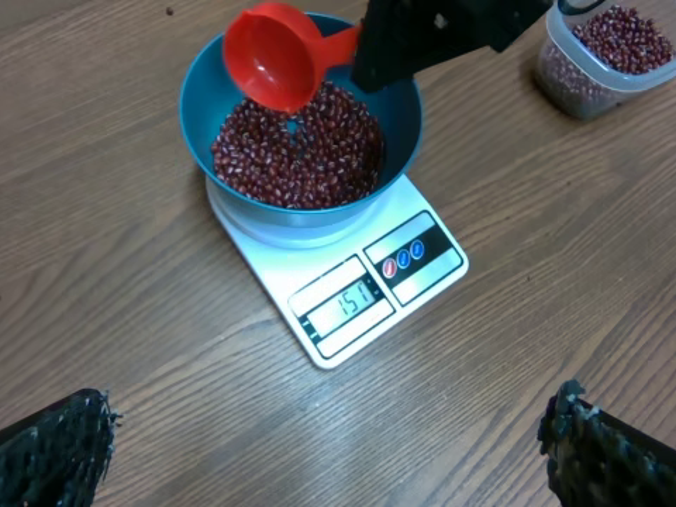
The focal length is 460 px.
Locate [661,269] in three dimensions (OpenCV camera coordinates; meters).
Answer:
(0.292, 0.015, 0.412)

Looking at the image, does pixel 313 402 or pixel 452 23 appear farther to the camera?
pixel 313 402

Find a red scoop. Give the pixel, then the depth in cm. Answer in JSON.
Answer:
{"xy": [276, 52], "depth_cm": 27.6}

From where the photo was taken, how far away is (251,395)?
33.5 cm

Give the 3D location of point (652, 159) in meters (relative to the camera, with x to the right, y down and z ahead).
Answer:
(0.315, -0.094, 0.456)

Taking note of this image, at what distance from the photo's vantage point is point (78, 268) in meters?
0.356

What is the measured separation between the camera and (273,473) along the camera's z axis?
318 millimetres

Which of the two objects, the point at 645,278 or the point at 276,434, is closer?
the point at 276,434

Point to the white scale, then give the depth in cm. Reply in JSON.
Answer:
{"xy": [361, 288], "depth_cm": 35.5}

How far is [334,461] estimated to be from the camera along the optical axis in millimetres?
325

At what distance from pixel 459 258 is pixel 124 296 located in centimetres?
26.8

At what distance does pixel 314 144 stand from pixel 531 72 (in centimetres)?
27.6

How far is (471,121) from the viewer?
1.473 feet

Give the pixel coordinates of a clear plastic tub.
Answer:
[626, 52]

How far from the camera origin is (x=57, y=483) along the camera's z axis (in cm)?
8.1

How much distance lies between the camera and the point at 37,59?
1.394ft

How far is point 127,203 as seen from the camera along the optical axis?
1.248 feet

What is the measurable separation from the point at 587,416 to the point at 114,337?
0.334 meters

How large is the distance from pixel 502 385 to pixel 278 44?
29.4 cm

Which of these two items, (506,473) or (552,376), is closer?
(506,473)

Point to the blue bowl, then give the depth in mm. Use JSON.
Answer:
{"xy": [204, 97], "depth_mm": 329}
